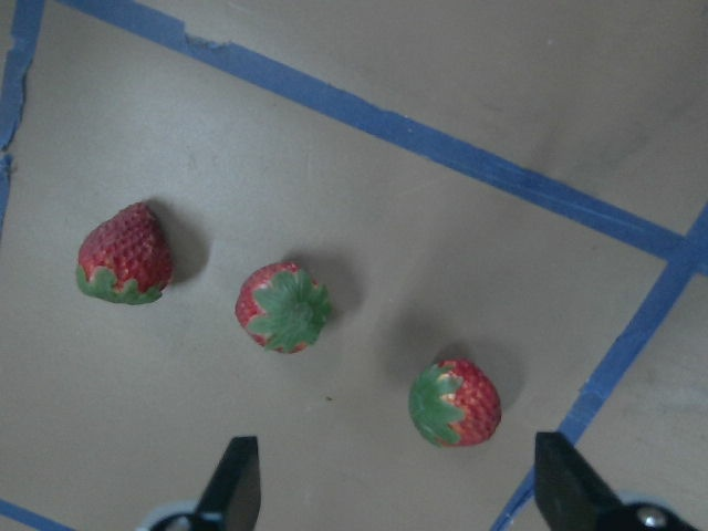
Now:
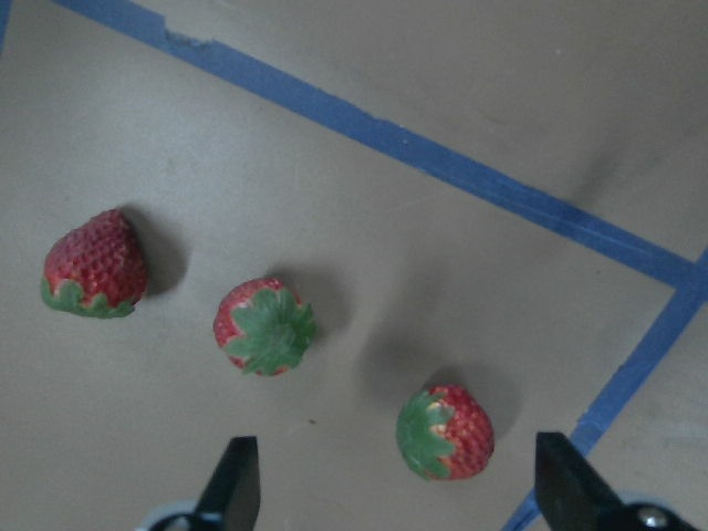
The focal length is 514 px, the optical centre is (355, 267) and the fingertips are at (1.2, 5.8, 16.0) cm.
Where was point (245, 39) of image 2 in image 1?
[258, 40]
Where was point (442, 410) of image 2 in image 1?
[451, 380]
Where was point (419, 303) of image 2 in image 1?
[427, 282]
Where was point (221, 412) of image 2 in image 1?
[243, 391]
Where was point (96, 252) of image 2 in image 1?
[127, 241]
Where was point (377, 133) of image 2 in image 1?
[384, 123]
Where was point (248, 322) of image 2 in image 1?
[269, 301]
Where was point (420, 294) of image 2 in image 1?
[428, 274]
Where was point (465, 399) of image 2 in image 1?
[472, 371]
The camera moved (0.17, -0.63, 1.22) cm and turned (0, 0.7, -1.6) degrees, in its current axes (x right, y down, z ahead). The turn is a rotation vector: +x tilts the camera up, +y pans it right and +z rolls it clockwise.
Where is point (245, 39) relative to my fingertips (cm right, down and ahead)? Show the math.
In image 1: (258, 40)
Lens distortion: small
Without the rotation = (258, 40) rotated by (0, -0.7, 1.6) degrees = (258, 37)
Disparity in x = 258 - 245 = 13 px
Pixels from centre = 258 - 355 = -97 px
Depth = (focal length × move right - pixels from centre × move ahead) / disparity = (514 × 0.17 - (-97) × 1.22) / 13 = (87.38 - (-118.34)) / 13 = 205.72 / 13 = 15.8 cm
Right of the camera = (x - centre x) × depth / focal length = (245 - 355) × 15.8 / 514 = -3.4 cm
Down from the camera = (y - centre y) × depth / focal length = (39 - 267) × 15.8 / 514 = -7.0 cm
Offset = (right, down, depth) - fingertips = (-3.4, -7.0, 15.8) - (1.2, 5.8, 16.0) = (-4.6, -12.8, -0.2) cm
Between the fingers? no
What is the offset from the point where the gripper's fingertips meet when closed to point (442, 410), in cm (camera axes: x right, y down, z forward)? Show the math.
In image 1: (451, 380)
Lens distortion: small
Without the rotation = (451, 380) rotated by (0, -0.7, 1.6) degrees = (441, 382)
Disparity in y = 382 - 410 = -28 px
Pixels from centre = 382 - 267 = 115 px
Depth = (focal length × move down - pixels from centre × move ahead) / disparity = (514 × (-0.63) - 115 × 1.22) / (-28) = (-323.82 - 140.3) / (-28) = -464.12 / (-28) = 16.6 cm
Right of the camera = (x - centre x) × depth / focal length = (442 - 355) × 16.6 / 514 = 2.8 cm
Down from the camera = (y - centre y) × depth / focal length = (410 - 267) × 16.6 / 514 = 4.6 cm
Offset = (right, down, depth) - fingertips = (2.8, 4.6, 16.6) - (1.2, 5.8, 16.0) = (1.6, -1.2, 0.6) cm
Between the fingers? maybe
